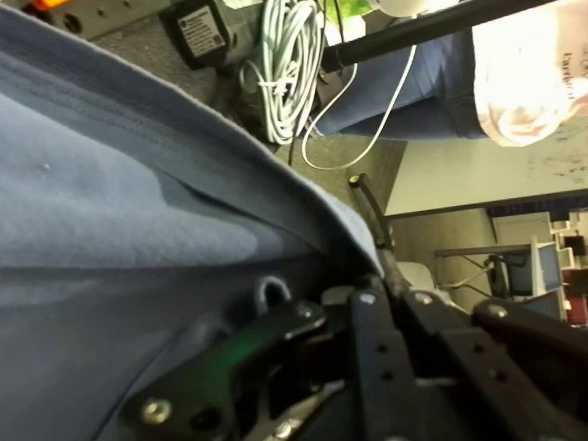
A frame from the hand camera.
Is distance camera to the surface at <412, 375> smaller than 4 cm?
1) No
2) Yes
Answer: 1
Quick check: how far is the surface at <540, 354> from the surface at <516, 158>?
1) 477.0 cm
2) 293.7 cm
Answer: 2
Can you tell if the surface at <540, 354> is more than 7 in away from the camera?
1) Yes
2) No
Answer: 2
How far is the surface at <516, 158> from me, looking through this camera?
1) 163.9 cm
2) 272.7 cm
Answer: 2
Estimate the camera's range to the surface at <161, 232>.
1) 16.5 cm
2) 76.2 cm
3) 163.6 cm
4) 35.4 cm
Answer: 1
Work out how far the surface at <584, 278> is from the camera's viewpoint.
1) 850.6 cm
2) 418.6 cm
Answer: 2
